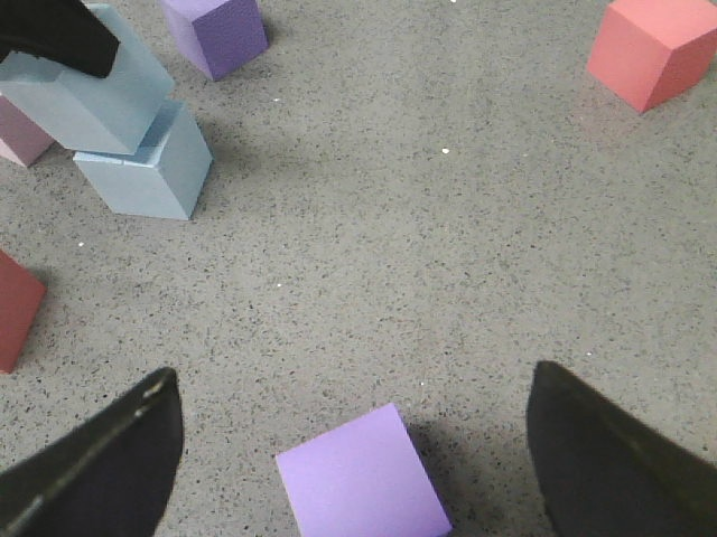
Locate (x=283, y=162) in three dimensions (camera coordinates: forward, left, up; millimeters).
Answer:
(427, 55, 72)

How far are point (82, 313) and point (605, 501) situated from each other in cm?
36.0

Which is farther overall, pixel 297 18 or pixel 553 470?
pixel 297 18

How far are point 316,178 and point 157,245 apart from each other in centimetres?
12.5

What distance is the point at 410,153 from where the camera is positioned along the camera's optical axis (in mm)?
423

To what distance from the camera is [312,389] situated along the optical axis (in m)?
0.33

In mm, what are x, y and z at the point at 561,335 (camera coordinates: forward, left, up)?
(340, -127, -49)

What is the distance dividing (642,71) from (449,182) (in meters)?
0.16

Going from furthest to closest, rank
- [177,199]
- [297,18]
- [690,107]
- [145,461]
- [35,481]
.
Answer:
[297,18], [690,107], [177,199], [145,461], [35,481]

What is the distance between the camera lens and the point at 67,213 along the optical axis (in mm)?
415

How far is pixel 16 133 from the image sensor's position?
421 millimetres

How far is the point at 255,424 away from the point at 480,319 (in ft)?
0.50

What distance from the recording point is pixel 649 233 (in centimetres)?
37.3

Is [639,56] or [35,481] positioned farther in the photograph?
[639,56]

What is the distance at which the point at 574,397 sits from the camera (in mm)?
97

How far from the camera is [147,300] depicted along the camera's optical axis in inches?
14.68

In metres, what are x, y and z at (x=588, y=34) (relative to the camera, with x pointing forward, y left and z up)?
(0.477, -0.200, 0.190)

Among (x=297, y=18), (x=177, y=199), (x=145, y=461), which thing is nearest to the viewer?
(x=145, y=461)

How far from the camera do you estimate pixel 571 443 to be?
0.316ft

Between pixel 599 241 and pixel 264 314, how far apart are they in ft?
0.75

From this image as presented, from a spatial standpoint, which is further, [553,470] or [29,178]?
[29,178]

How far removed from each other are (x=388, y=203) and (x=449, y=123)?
91mm

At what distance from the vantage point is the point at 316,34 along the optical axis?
50.2 cm
